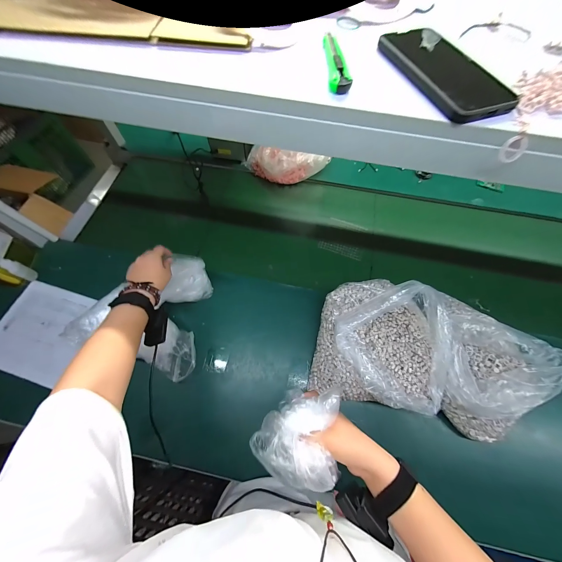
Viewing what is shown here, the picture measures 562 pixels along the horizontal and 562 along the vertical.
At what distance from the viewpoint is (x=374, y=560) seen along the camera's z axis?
0.199m

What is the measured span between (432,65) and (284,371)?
0.621 metres

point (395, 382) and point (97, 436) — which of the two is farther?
point (395, 382)

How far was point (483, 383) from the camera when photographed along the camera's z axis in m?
0.494

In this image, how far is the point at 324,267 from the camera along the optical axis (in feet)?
2.177

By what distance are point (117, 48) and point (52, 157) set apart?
73.02 inches

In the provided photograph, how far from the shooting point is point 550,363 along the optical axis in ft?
1.642

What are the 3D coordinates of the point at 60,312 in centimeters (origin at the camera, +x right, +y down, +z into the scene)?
(-55.4, 7.9, 60.0)

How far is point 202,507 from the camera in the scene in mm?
560

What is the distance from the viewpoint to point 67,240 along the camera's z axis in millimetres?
714

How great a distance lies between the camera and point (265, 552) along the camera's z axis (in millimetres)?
189

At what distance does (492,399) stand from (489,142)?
472mm

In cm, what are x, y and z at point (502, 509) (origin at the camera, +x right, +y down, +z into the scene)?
(64.7, 66.6, 69.4)

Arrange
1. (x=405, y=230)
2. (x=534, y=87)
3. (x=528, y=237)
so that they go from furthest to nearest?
1. (x=405, y=230)
2. (x=528, y=237)
3. (x=534, y=87)

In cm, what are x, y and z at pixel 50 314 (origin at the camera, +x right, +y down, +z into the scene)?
(-57.3, 8.5, 59.3)

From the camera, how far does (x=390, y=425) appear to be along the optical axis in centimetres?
53.2

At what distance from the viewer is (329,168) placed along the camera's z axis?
804mm

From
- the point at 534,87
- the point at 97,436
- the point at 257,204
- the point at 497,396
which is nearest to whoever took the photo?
the point at 97,436

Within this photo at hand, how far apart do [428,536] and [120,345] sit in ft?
1.399

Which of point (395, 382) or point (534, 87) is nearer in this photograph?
point (534, 87)

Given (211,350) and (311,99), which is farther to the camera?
(211,350)

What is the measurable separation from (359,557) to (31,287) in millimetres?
846

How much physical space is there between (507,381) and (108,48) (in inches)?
33.02
